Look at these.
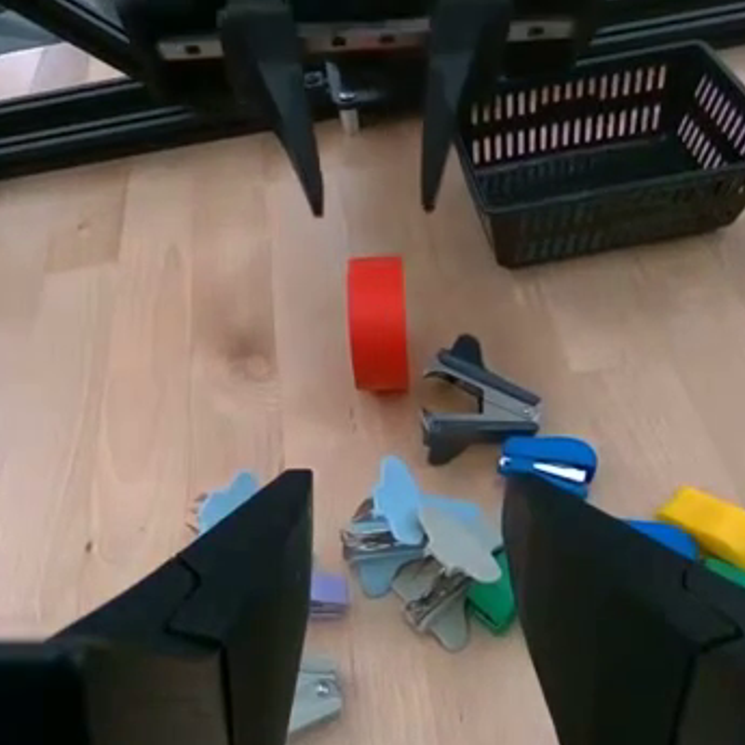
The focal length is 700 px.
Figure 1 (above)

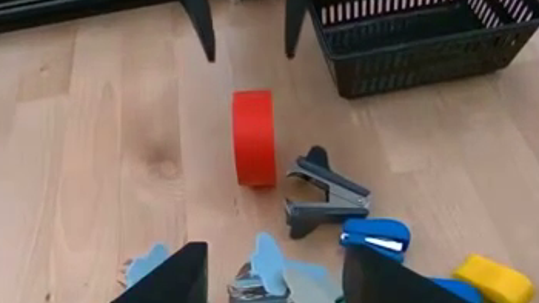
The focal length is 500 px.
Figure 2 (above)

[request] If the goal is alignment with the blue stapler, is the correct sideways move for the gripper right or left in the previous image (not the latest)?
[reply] right
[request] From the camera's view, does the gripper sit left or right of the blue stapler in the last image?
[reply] left
